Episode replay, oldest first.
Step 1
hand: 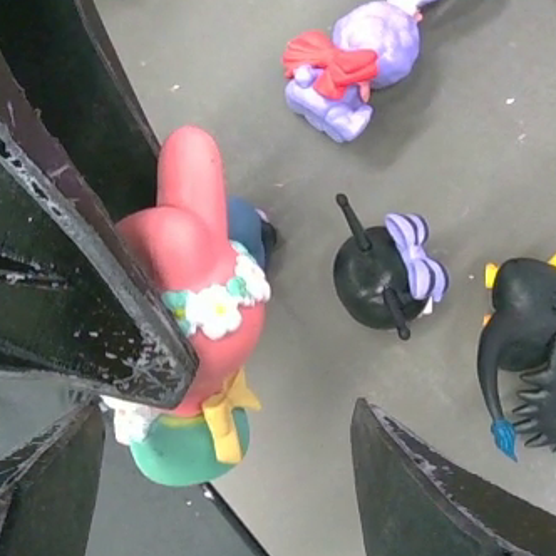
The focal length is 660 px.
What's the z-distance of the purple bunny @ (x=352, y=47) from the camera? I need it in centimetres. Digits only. 24.7
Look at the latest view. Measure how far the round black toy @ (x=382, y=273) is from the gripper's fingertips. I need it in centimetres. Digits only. 9.0
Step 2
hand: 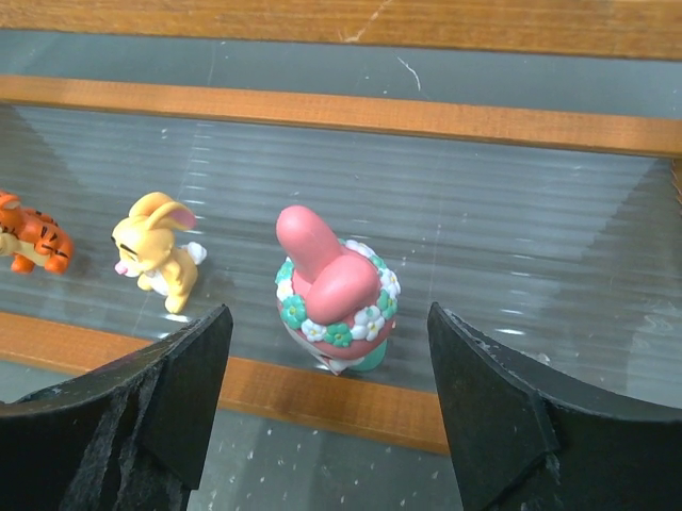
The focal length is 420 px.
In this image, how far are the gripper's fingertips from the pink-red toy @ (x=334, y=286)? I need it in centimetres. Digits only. 2.6
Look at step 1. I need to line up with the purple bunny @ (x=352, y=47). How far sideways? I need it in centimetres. 4.6 to the right
